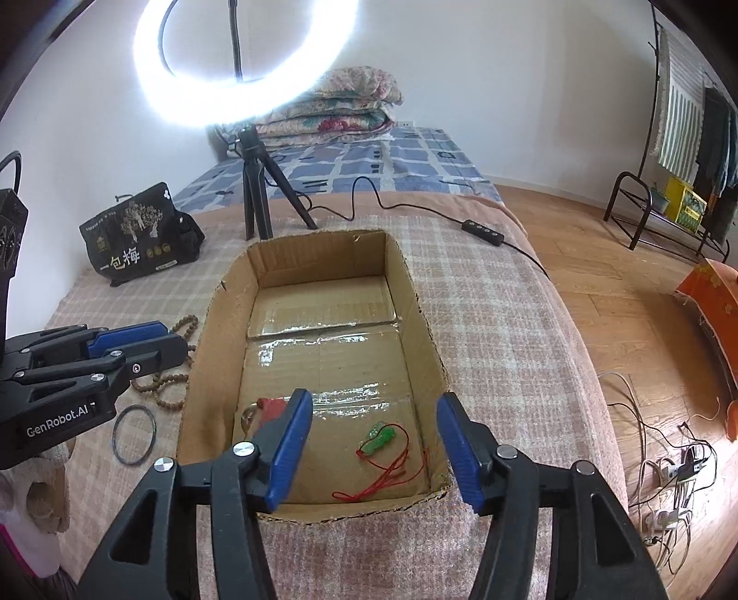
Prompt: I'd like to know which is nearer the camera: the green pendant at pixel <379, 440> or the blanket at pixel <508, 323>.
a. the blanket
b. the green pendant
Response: b.

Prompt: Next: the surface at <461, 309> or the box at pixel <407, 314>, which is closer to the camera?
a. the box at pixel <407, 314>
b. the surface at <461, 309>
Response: a.

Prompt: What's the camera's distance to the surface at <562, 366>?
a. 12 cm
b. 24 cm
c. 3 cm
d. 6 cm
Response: b.

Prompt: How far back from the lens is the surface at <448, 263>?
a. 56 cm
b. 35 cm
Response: b.

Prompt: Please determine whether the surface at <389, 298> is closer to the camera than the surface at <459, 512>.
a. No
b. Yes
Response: a.

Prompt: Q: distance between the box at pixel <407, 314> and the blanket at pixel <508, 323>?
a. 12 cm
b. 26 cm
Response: a.

